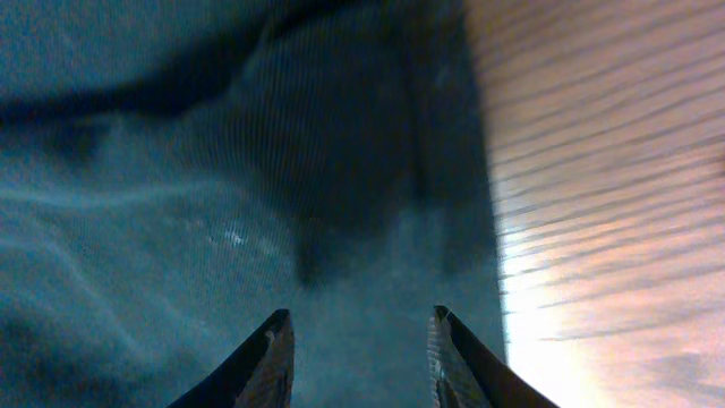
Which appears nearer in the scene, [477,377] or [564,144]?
[477,377]

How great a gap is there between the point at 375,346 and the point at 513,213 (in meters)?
0.07

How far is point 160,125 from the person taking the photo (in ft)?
0.34

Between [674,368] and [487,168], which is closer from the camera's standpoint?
[487,168]

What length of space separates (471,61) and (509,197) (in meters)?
0.04

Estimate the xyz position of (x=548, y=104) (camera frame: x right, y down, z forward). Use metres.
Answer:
(0.047, -0.024, 0.090)

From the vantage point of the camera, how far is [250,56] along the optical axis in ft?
0.30

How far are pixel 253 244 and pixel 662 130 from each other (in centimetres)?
12.0

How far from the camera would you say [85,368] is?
162 mm

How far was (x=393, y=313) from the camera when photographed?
13.1 centimetres

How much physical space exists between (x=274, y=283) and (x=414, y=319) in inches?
2.01

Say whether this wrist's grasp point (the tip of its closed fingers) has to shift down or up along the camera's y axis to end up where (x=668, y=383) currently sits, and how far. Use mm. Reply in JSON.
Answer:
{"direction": "down", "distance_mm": 29}

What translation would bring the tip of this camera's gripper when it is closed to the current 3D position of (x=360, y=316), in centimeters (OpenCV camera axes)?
(0.1, 0.7, 3.9)

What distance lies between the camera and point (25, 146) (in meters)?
0.11

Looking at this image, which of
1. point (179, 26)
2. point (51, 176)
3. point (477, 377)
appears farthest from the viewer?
point (51, 176)

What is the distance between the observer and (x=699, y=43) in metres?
0.08

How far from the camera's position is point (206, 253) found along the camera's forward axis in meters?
0.13

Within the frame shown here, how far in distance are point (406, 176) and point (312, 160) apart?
27 mm

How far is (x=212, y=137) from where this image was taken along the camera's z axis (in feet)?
0.34

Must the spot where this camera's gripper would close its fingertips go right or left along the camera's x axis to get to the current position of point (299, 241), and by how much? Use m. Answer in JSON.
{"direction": "left", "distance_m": 0.019}

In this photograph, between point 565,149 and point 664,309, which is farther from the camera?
point 664,309

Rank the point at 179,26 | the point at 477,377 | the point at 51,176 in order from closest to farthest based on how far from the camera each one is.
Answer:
1. the point at 477,377
2. the point at 179,26
3. the point at 51,176

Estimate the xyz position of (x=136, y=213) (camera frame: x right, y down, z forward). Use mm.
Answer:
(-73, 4, 120)

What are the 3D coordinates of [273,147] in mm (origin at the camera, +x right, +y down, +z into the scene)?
(-25, -16, 105)

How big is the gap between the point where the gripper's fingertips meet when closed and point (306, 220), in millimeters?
40

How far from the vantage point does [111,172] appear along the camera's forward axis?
0.11 meters

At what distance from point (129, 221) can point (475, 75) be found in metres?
0.12
